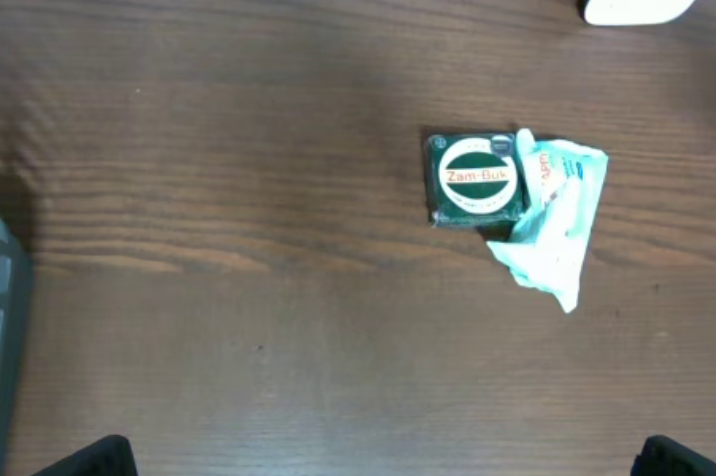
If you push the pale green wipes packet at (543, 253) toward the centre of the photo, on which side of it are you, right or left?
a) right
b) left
a
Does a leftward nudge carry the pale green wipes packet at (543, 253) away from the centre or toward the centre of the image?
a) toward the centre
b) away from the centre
a
